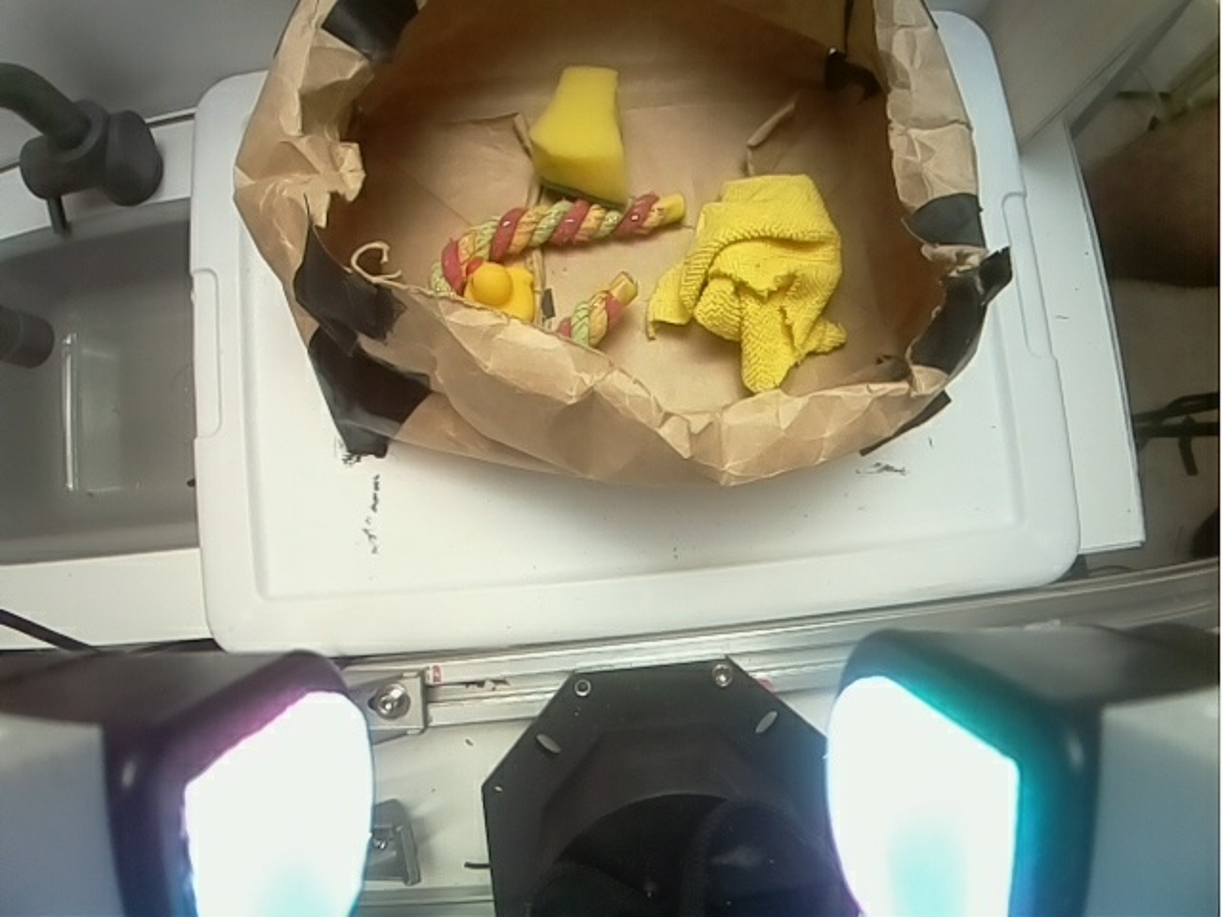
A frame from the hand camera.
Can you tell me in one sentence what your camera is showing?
An open brown paper bag patched with black tape holds a yellow sponge, a yellow cloth, a colourful twisted rope and a small yellow toy, with a sink off to the left and my gripper's jaws at the bottom.
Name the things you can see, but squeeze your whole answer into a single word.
Assorted
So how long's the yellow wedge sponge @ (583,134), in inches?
2.4 in
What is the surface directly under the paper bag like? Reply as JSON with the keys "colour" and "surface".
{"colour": "white", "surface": "flat plastic lid or board with a raised rim"}
